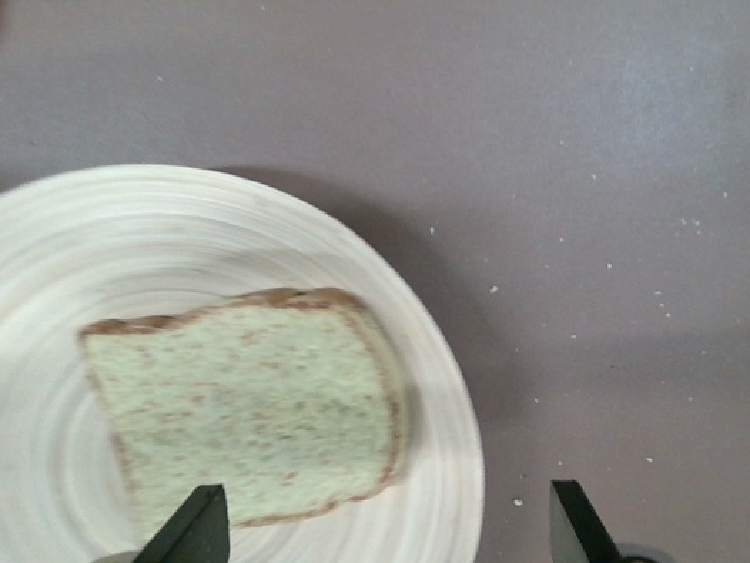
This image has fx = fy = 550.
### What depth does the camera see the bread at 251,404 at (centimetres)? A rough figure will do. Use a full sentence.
In camera coordinates, the bread at 251,404 has a depth of 24 centimetres.

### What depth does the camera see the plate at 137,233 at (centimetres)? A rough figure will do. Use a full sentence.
In camera coordinates, the plate at 137,233 has a depth of 25 centimetres.

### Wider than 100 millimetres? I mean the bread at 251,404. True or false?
true

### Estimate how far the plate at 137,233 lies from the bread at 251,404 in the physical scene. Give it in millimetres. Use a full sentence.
The distance of the bread at 251,404 from the plate at 137,233 is about 93 millimetres.

